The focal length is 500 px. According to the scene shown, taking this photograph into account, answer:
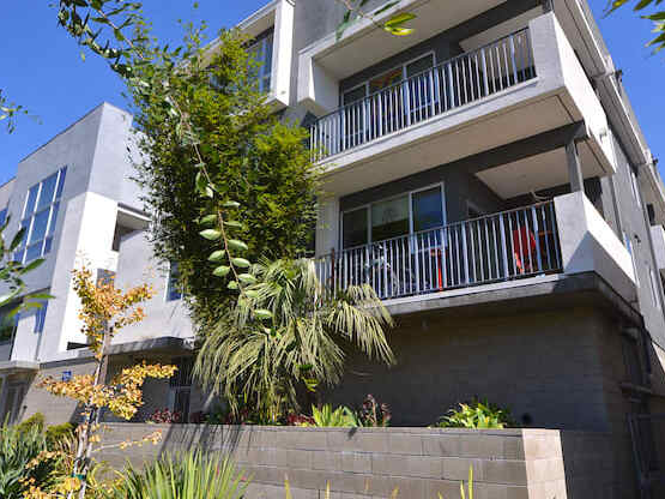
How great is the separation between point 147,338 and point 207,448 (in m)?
7.73

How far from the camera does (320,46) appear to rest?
1271 centimetres

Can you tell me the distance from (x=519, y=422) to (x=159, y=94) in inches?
298

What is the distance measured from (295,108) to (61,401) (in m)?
12.9

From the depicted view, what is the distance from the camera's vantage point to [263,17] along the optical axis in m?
15.2

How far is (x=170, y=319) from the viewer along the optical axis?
14421 mm

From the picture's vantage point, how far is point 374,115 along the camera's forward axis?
38.7ft

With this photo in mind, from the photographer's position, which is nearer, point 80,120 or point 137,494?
point 137,494

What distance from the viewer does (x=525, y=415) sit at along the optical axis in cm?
798

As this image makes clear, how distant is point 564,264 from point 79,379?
23.2 ft

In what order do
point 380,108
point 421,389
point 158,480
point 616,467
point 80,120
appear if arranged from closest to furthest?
point 158,480 → point 616,467 → point 421,389 → point 380,108 → point 80,120

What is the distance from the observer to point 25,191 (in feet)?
78.1

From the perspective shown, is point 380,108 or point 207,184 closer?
point 207,184

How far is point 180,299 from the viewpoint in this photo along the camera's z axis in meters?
14.5

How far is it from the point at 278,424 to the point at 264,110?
257 inches

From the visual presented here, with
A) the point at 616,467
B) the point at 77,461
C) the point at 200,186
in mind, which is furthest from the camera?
the point at 616,467

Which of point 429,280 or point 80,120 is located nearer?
point 429,280

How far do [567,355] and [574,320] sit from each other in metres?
0.57

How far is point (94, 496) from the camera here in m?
6.31

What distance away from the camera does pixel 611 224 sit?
11.1 metres

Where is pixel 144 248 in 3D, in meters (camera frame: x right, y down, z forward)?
(-6.19, -0.02, 16.31)

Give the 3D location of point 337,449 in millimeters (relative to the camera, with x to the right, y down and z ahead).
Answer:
(61, 2566, 6391)

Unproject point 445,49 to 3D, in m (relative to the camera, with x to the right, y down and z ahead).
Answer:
(2.63, -4.66, 11.62)
